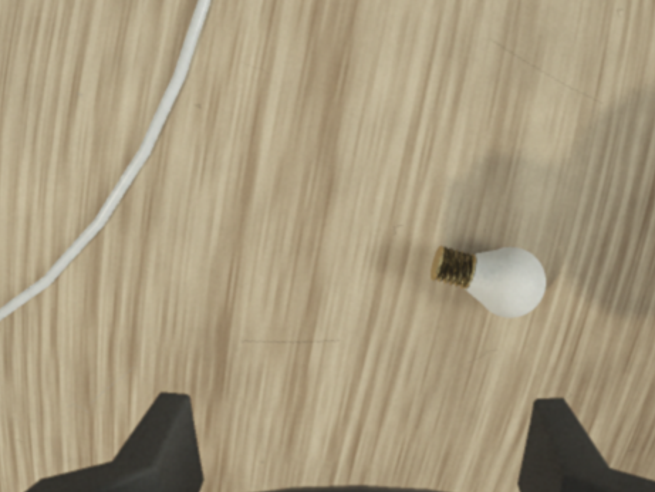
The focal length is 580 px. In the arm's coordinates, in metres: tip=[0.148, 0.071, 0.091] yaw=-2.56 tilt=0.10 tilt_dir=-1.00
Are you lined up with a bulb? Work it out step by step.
Bulb: at (493, 277)
Going straight down, the gripper lands at: (363, 274)
Gap right in the picture: about 0.047 m
Gap up in the picture: about 0.006 m
Picture right, in the arm's axes = (cos(yaw), sin(yaw)) = (cos(-2.56), sin(-2.56)) = (-0.836, -0.549)
Picture up, in the arm's axes = (-sin(yaw), cos(yaw)) = (0.549, -0.836)
Move = gap right * picture right + gap up * picture up = 0.047 * (-0.836, -0.549) + 0.006 * (0.549, -0.836) = (-0.036, -0.031) m
Target = tip + move = (0.148, 0.071) + (-0.036, -0.031) = (0.112, 0.040) m
Length of the move = sqrt((-0.036)^2 + (-0.031)^2) = 0.048 m
Lined up (within 0.02 m)? 0.048 >= 0.02, so no
